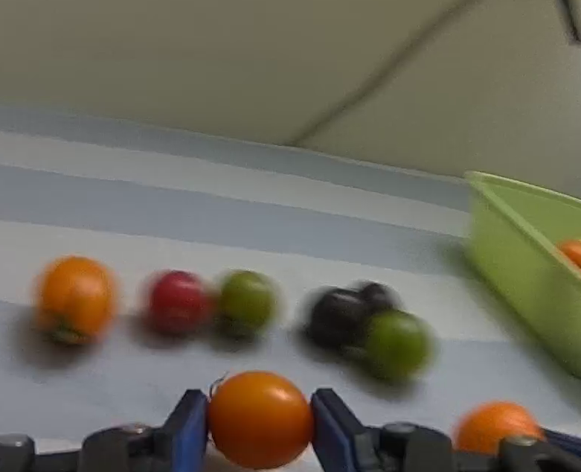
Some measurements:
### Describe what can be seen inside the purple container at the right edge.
The container at the right edge is light green, not purple, and something orange is partly visible inside it.

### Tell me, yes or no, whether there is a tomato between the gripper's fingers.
Yes, there is.

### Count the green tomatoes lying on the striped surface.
There are two green tomatoes on the striped surface.

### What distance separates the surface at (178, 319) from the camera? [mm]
About 199 millimeters

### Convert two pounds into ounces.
32 ounces

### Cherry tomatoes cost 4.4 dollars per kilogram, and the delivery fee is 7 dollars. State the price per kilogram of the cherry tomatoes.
The cherry tomatoes cost 4.4 dollars per kilogram.

